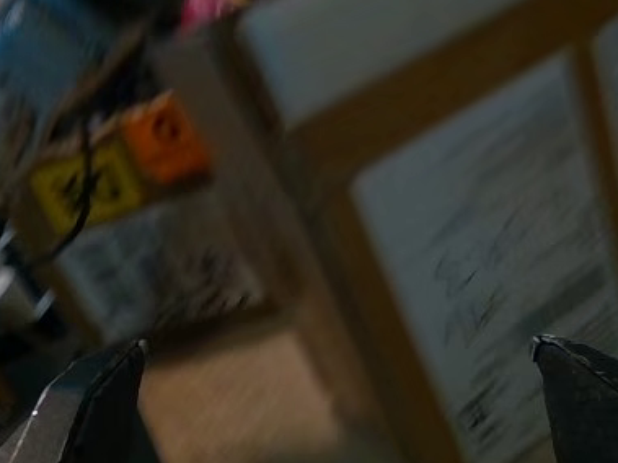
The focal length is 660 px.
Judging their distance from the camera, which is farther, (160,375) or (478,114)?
(160,375)

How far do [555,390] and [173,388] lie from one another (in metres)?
0.354

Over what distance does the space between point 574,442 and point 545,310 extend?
0.489ft

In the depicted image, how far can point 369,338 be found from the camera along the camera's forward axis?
8.49 inches

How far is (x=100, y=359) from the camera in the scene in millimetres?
96

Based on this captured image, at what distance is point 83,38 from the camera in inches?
12.53

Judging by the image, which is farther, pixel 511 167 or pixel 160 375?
pixel 160 375

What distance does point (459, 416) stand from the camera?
23.3cm

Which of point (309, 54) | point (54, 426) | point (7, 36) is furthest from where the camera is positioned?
point (7, 36)

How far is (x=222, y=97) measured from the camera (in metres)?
0.199

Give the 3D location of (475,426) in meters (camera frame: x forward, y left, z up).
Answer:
(0.237, -0.060, -0.071)

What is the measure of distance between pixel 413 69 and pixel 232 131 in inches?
2.31

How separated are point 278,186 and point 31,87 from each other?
0.643 ft

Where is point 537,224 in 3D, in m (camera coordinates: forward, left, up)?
(0.227, -0.078, 0.002)

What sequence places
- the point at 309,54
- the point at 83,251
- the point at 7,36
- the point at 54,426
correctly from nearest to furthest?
the point at 54,426, the point at 309,54, the point at 7,36, the point at 83,251

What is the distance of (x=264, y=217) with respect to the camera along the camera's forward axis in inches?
9.21

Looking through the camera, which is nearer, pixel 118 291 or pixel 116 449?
pixel 116 449

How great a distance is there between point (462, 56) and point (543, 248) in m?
0.073

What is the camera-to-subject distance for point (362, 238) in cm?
20.3

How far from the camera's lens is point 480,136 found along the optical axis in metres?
0.213

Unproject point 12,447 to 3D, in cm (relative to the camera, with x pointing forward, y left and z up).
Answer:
(7.4, 3.4, -2.5)

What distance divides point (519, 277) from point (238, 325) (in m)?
0.265

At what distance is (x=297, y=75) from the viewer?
0.188 m
